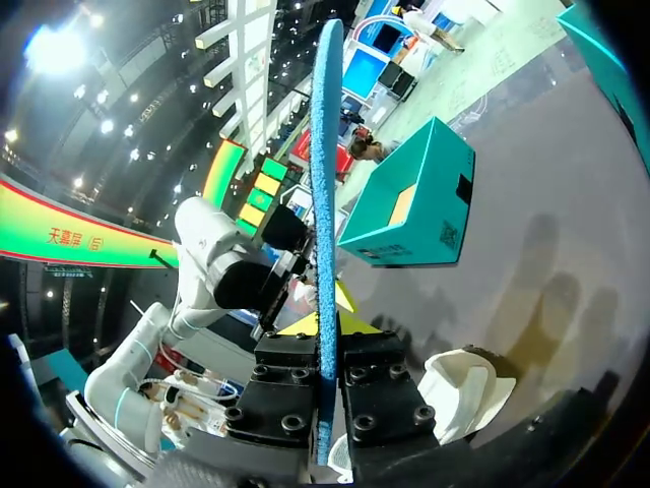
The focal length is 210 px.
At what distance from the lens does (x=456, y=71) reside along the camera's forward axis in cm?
252.6

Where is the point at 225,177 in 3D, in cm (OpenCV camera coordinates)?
(-366.0, -200.6, 680.0)

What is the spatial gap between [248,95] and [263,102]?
94.1 centimetres

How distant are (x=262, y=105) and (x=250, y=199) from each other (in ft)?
12.299

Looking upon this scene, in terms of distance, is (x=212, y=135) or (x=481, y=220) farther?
(x=212, y=135)

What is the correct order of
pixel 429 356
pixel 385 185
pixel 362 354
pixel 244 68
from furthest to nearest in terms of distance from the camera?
pixel 244 68 → pixel 385 185 → pixel 429 356 → pixel 362 354

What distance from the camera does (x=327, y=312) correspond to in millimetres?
73

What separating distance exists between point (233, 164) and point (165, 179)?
253.2 cm

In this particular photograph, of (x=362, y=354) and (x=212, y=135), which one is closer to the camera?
(x=362, y=354)

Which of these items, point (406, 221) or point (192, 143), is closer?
point (406, 221)

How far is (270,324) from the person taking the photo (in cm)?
26.3

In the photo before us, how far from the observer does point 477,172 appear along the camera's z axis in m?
0.387

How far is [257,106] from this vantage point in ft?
22.342

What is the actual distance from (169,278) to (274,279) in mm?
8108

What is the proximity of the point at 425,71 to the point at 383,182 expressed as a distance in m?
6.357

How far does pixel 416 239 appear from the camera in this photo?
1.148 feet

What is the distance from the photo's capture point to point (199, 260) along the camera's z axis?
0.291 meters

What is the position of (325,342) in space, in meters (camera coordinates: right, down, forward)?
(-0.002, 0.040, 0.073)

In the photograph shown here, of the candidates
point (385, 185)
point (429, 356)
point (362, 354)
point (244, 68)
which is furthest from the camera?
point (244, 68)

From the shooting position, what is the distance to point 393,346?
0.074 m

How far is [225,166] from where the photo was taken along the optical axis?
676.4cm

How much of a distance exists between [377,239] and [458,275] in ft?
0.596

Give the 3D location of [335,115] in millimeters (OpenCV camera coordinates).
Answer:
(2, -39, 63)
